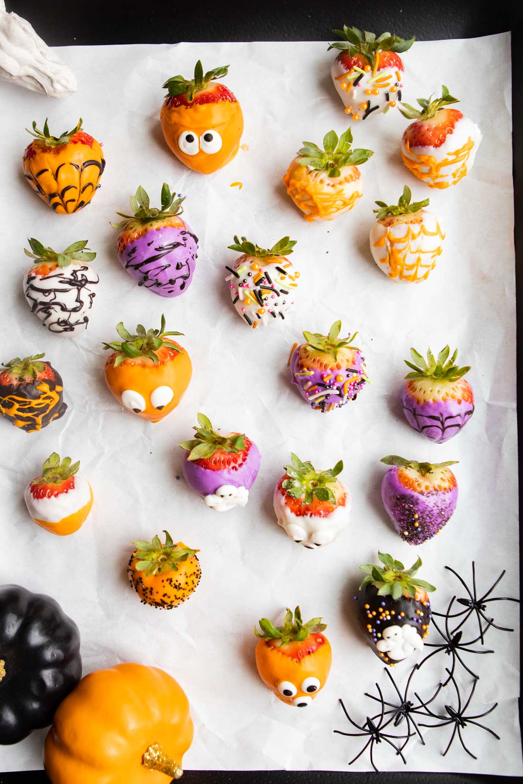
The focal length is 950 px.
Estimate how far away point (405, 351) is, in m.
0.517
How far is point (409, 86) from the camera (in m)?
0.520
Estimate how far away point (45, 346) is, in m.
0.515
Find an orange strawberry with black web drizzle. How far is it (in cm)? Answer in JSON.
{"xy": [63, 167], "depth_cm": 49.4}
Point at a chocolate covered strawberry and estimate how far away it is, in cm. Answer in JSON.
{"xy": [394, 608], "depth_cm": 48.9}
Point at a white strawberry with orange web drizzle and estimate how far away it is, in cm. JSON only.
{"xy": [439, 141], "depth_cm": 49.9}
